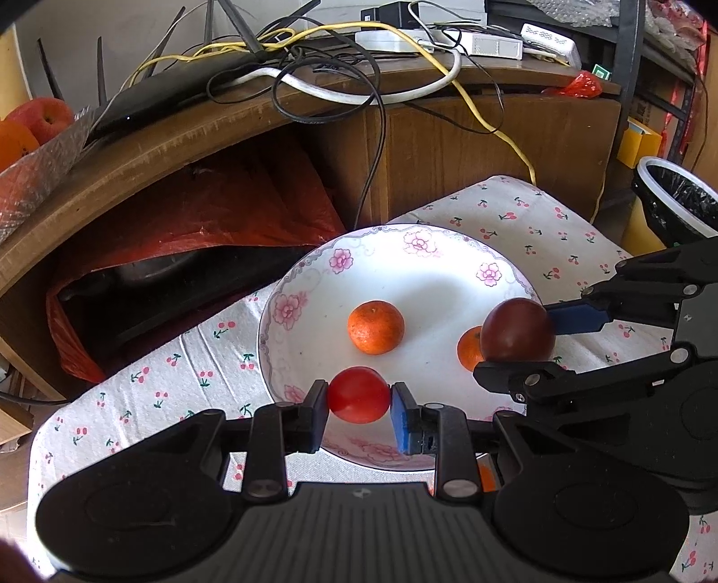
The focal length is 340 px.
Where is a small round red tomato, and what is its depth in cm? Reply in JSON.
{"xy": [358, 395], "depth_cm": 14.4}
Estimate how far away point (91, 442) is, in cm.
17.9
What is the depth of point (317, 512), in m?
0.052
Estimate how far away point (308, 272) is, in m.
0.240
